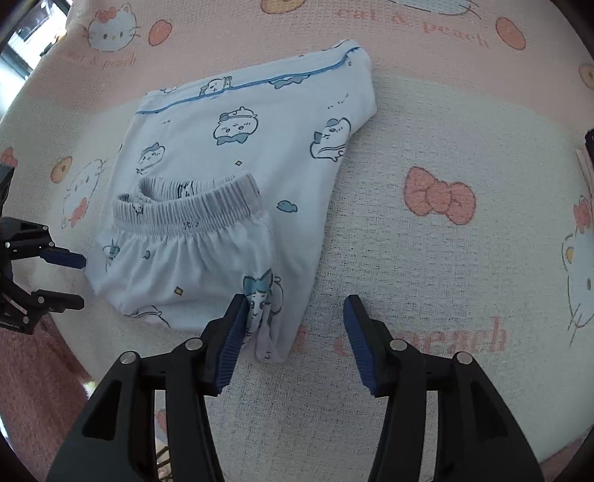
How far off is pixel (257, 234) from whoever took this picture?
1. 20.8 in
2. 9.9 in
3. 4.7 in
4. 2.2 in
3
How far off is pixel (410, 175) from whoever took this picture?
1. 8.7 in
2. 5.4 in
2
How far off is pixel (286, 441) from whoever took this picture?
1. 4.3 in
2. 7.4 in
1
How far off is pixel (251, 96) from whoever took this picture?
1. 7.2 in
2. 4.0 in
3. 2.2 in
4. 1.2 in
1
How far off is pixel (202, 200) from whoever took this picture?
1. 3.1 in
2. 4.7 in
2
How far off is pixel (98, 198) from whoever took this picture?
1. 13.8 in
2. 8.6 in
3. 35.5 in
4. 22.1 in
2
